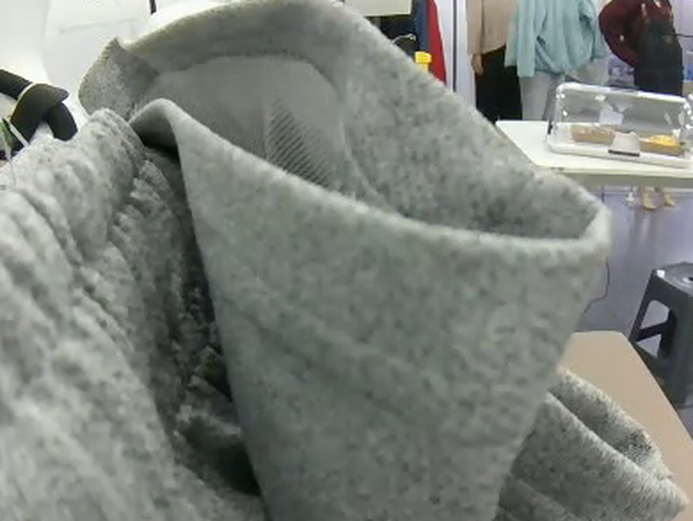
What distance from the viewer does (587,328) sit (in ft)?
8.351

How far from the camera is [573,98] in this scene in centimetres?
178.7

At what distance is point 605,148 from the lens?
5.838 ft

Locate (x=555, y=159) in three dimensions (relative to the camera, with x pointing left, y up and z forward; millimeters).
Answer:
(-585, 290, 1737)

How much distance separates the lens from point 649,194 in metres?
3.905

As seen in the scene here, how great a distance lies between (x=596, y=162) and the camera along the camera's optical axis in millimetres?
1715

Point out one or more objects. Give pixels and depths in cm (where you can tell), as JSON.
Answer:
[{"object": "grey stool", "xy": [685, 312], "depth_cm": 196.0}, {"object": "pants", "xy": [247, 381]}]

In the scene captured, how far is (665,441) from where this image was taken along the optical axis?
0.644m

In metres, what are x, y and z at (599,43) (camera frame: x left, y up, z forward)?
(-1.556, 1.358, 3.628)

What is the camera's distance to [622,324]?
2.554 meters

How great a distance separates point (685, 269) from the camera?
2.129m
